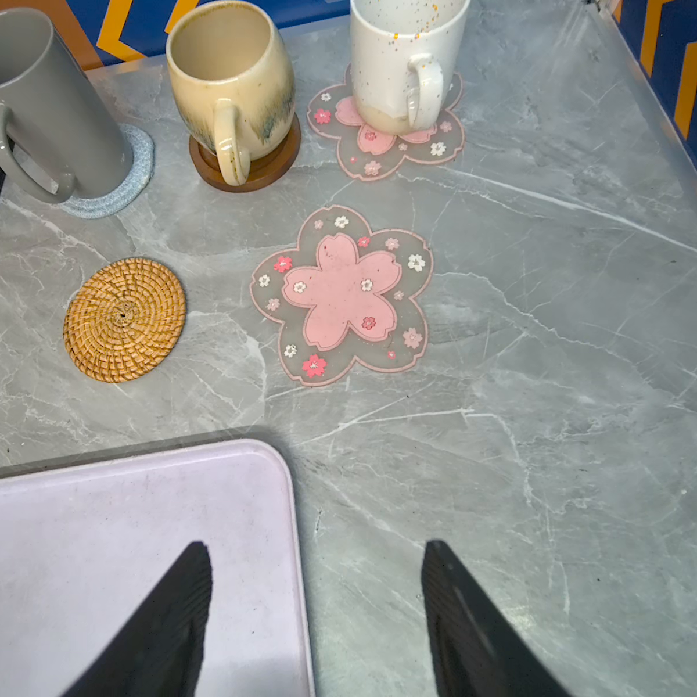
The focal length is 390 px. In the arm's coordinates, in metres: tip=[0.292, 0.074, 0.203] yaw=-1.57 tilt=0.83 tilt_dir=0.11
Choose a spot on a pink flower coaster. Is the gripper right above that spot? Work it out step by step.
Pink flower coaster: at (338, 286)
Spot straight below the gripper: (350, 520)
Gap right in the image ≈ -0.008 m
Gap up in the image ≈ 0.170 m
Image right, in the arm's axes = (cos(yaw), sin(yaw)) = (cos(-1.57), sin(-1.57)) = (0.001, -1.000)
Image up, in the arm's axes = (-sin(yaw), cos(yaw)) = (1.000, 0.001)
Move = gap right × image right + gap up × image up = -0.008 × (0.001, -1.000) + 0.170 × (1.000, 0.001) = (0.170, 0.008) m
Goal = tip + move = (0.292, 0.074) + (0.170, 0.008) = (0.462, 0.082) m
Length of the move = √(0.170² + 0.008²) = 0.170 m
Lined up (within 0.02 m)? 0.170 ≥ 0.02, so no
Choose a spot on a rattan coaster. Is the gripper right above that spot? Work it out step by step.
Rattan coaster: at (125, 318)
Spot straight below the gripper: (350, 520)
Gap right in the image ≈ -0.190 m
Gap up in the image ≈ 0.147 m
Image right, in the arm's axes = (cos(yaw), sin(yaw)) = (cos(-1.57), sin(-1.57)) = (0.001, -1.000)
Image up, in the arm's axes = (-sin(yaw), cos(yaw)) = (1.000, 0.001)
Move = gap right × image right + gap up × image up = -0.190 × (0.001, -1.000) + 0.147 × (1.000, 0.001) = (0.147, 0.190) m
Goal = tip + move = (0.292, 0.074) + (0.147, 0.190) = (0.439, 0.264) m
Length of the move = √(0.147² + 0.190²) = 0.240 m
Lined up (within 0.02 m)? 0.240 ≥ 0.02, so no
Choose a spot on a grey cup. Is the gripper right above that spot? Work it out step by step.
Grey cup: at (40, 107)
Spot straight below the gripper: (350, 520)
Gap right in the image ≈ -0.224 m
Gap up in the image ≈ 0.268 m
Image right, in the arm's axes = (cos(yaw), sin(yaw)) = (cos(-1.57), sin(-1.57)) = (0.001, -1.000)
Image up, in the arm's axes = (-sin(yaw), cos(yaw)) = (1.000, 0.001)
Move = gap right × image right + gap up × image up = -0.224 × (0.001, -1.000) + 0.268 × (1.000, 0.001) = (0.268, 0.224) m
Goal = tip + move = (0.292, 0.074) + (0.268, 0.224) = (0.560, 0.298) m
Length of the move = √(0.268² + 0.224²) = 0.349 m
Lined up (within 0.02 m)? 0.349 ≥ 0.02, so no
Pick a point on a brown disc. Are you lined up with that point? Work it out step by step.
Brown disc: at (268, 168)
Spot straight below the gripper: (350, 520)
Gap right in the image ≈ -0.071 m
Gap up in the image ≈ 0.282 m
Image right, in the arm's axes = (cos(yaw), sin(yaw)) = (cos(-1.57), sin(-1.57)) = (0.001, -1.000)
Image up, in the arm's axes = (-sin(yaw), cos(yaw)) = (1.000, 0.001)
Move = gap right × image right + gap up × image up = -0.071 × (0.001, -1.000) + 0.282 × (1.000, 0.001) = (0.282, 0.071) m
Goal = tip + move = (0.292, 0.074) + (0.282, 0.071) = (0.574, 0.145) m
Length of the move = √(0.282² + 0.071²) = 0.291 m
Lined up (within 0.02 m)? 0.291 ≥ 0.02, so no
